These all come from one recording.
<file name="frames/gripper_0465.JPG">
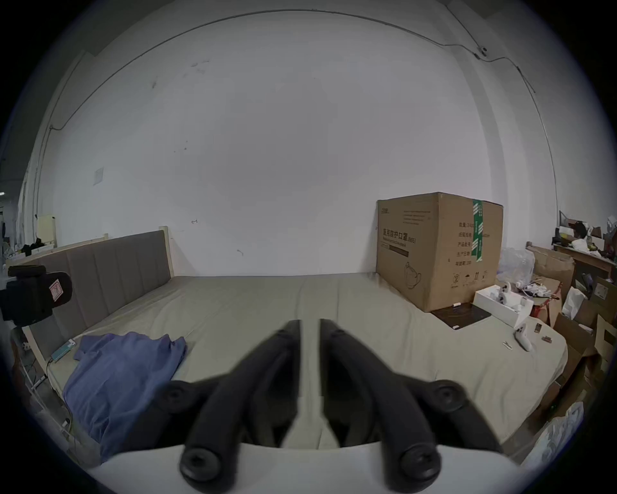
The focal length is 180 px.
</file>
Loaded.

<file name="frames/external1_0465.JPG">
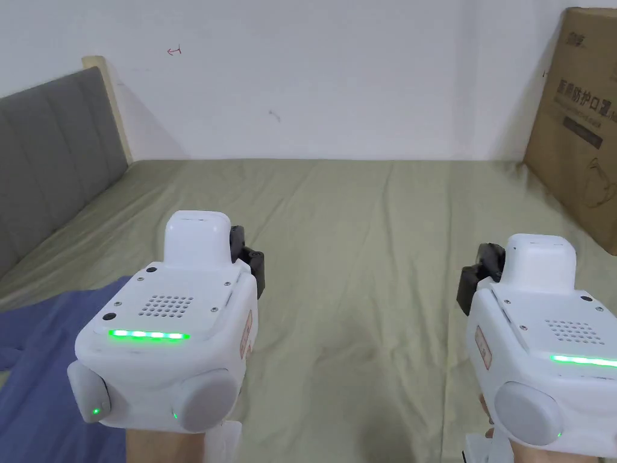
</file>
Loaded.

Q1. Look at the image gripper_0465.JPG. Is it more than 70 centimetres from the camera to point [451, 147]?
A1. Yep

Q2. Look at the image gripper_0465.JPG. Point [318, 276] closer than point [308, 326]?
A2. Nope

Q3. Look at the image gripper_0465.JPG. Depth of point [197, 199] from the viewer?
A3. 108.2 centimetres

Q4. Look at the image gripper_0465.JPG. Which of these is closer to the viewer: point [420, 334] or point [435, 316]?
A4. Point [420, 334]

